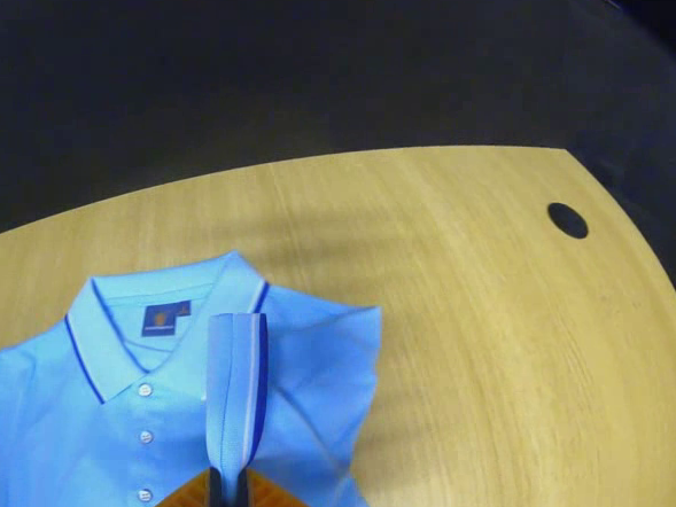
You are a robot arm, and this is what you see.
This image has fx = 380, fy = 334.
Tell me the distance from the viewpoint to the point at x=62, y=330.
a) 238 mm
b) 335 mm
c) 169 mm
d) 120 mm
a)
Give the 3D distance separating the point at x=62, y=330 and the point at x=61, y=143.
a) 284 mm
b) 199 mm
b)
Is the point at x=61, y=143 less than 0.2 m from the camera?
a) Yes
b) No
b)
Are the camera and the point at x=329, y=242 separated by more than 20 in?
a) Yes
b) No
b)
